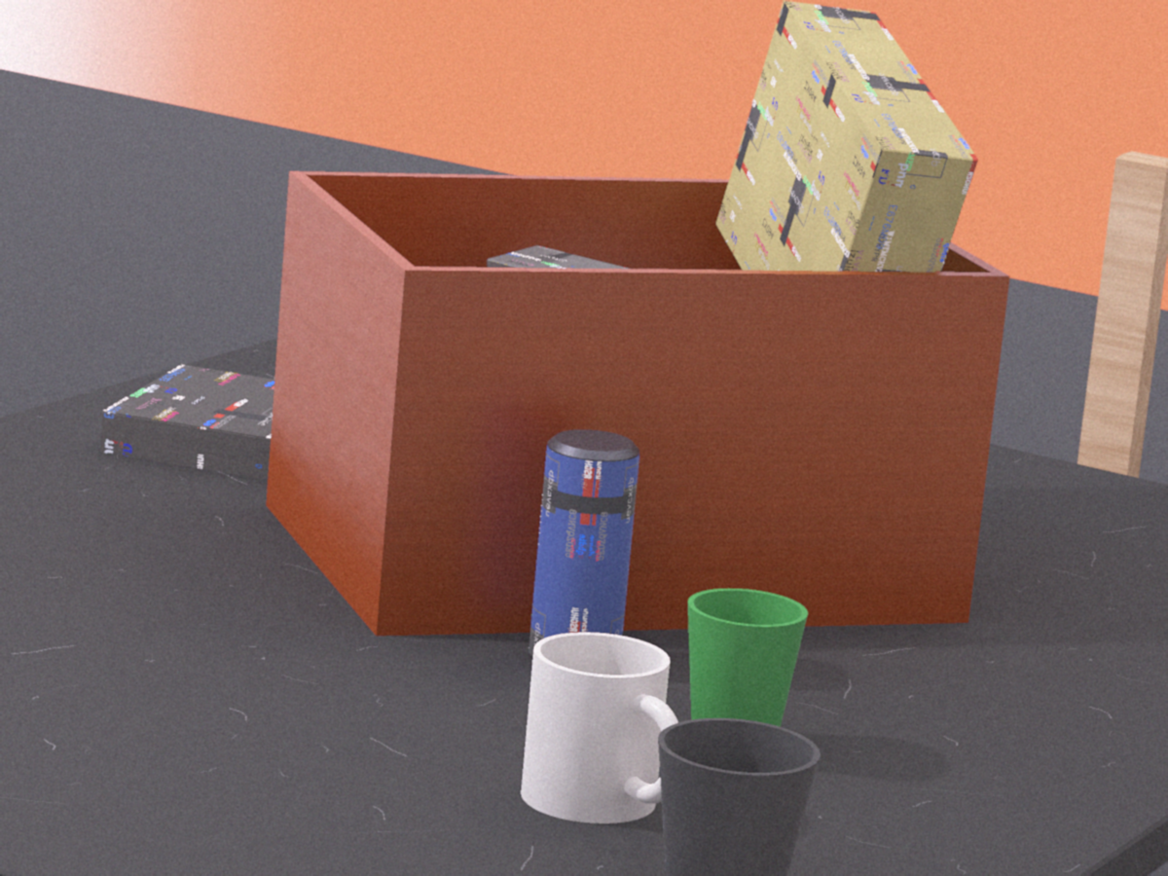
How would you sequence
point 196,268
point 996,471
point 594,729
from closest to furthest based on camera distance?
point 594,729 < point 996,471 < point 196,268

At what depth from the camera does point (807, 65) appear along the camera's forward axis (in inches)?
95.28

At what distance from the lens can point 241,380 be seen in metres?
2.725

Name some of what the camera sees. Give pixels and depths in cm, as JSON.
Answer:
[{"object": "mug", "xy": [596, 727], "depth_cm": 202.6}, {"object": "cup", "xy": [743, 653], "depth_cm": 212.8}]

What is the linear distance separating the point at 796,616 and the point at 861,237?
11.07 inches

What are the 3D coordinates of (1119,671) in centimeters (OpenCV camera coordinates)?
(32.1, 14.0, 236.3)

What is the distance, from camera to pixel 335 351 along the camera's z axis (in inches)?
93.79

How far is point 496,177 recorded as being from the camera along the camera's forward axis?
251.8cm

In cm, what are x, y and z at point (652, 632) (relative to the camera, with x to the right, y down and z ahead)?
(4.1, 11.6, 235.6)

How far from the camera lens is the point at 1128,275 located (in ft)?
12.433

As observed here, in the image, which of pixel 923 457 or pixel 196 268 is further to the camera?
pixel 196 268

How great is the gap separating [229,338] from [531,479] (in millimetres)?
4004

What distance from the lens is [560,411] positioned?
2300 millimetres

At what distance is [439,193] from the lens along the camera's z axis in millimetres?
2508

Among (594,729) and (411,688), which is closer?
(594,729)

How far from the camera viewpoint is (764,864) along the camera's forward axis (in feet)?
6.296

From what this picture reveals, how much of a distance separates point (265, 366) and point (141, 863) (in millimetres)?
982

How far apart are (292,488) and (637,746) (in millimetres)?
505
